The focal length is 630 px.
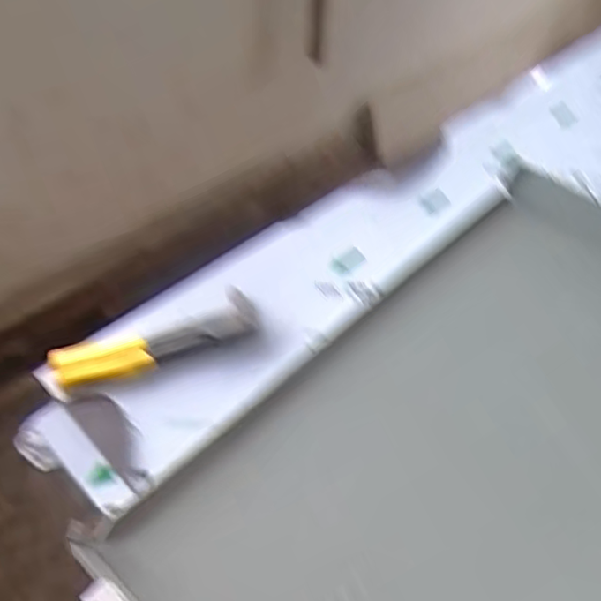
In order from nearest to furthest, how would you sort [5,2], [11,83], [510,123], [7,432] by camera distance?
[5,2], [11,83], [510,123], [7,432]

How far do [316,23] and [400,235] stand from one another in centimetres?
108.8

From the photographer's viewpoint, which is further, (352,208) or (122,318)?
(352,208)

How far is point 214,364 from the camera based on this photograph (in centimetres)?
76.0

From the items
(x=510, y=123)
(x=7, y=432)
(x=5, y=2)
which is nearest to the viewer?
(x=5, y=2)

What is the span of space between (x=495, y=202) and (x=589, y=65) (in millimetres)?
531

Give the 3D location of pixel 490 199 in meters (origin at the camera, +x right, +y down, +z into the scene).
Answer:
(0.284, -0.152, 0.934)

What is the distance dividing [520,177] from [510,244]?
15.6 centimetres

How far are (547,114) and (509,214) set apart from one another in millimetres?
338

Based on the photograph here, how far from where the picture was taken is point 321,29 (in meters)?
1.78

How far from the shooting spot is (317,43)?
6.003ft

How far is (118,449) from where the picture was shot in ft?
2.39

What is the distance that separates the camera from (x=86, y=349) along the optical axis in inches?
29.01

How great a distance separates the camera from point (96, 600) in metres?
0.54

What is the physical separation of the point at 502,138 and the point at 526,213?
0.782 feet

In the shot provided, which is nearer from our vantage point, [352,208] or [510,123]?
[352,208]

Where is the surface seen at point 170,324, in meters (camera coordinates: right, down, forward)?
(-0.164, 0.030, 0.792)

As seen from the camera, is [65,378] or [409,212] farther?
[409,212]

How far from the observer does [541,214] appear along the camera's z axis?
885 millimetres

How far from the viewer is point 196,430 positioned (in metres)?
0.69

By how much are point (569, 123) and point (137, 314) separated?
834 millimetres

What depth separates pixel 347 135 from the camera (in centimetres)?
224.8

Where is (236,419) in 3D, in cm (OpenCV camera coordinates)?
(-7.1, 13.3, 70.0)
